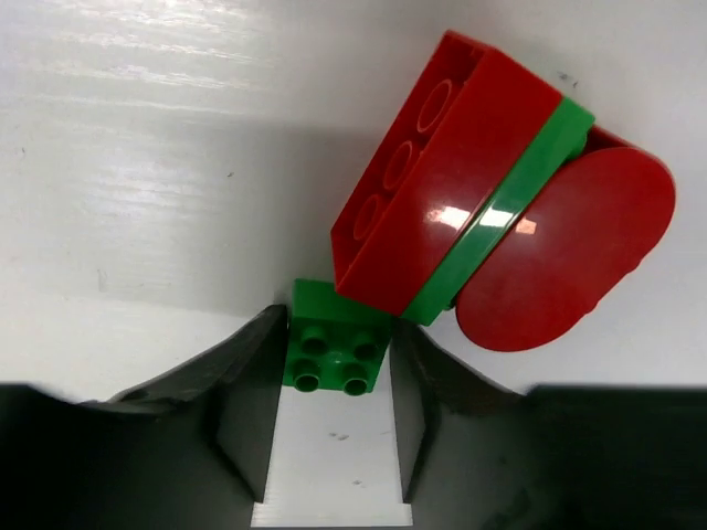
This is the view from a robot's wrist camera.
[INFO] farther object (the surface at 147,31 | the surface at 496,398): The surface at 147,31.
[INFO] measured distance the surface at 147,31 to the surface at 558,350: 174 mm.
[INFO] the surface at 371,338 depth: 133 mm.
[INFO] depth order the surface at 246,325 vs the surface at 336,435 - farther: The surface at 336,435.
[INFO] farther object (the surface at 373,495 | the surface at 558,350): The surface at 373,495.
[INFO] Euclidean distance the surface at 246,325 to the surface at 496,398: 73 mm.
